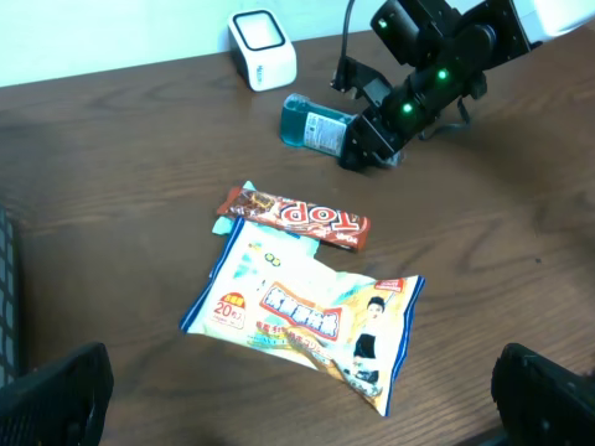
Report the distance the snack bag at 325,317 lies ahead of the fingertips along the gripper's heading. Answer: The snack bag at 325,317: 247 millimeters.
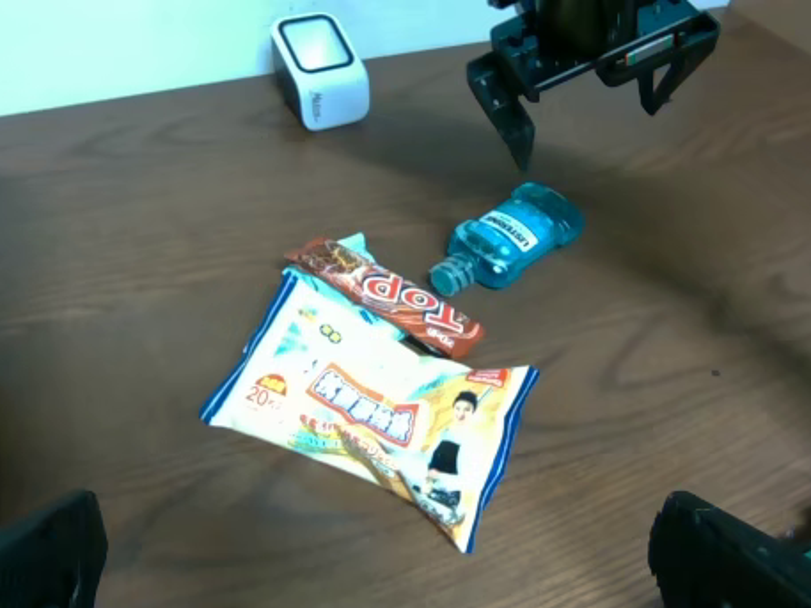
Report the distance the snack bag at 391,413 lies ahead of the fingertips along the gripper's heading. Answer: The snack bag at 391,413: 277 millimeters.
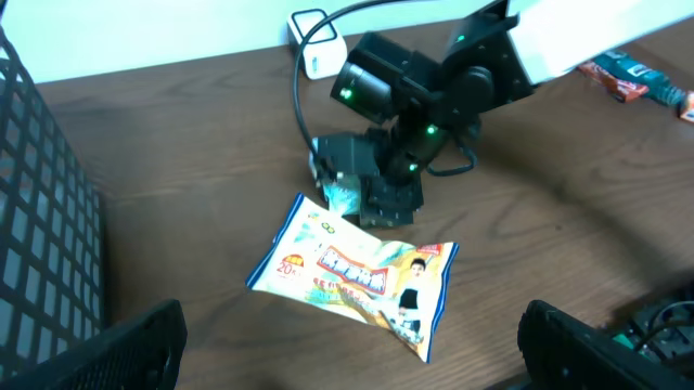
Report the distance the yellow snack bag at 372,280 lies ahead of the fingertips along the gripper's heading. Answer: The yellow snack bag at 372,280: 257 millimeters.
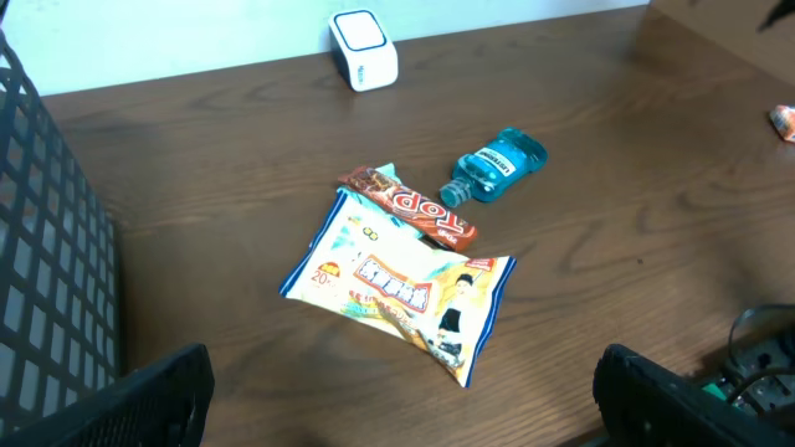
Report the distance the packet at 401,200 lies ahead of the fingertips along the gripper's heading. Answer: The packet at 401,200: 378 millimeters.
